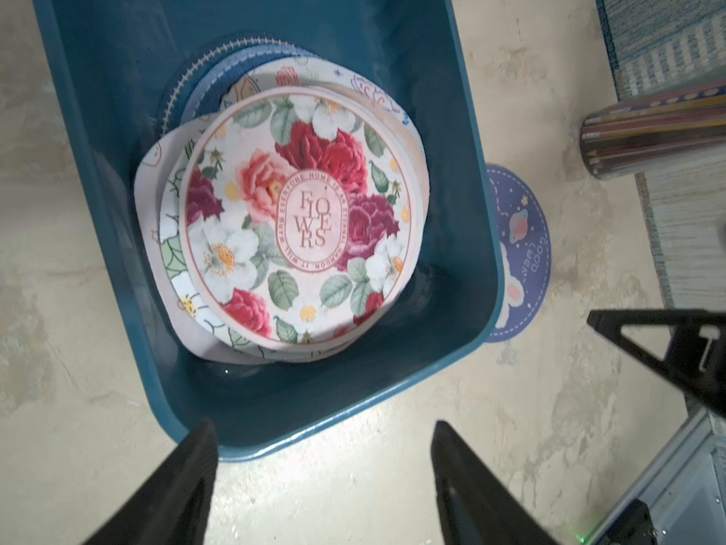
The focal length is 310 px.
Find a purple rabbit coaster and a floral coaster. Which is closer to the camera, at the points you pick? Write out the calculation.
Purple rabbit coaster: at (521, 250), depth ≈ 32.9 cm
Floral coaster: at (296, 212), depth ≈ 21.6 cm
Depths: 21.6 < 32.9
Answer: floral coaster
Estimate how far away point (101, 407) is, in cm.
19.8
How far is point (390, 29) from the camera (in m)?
0.27
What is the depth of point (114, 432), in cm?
20.0
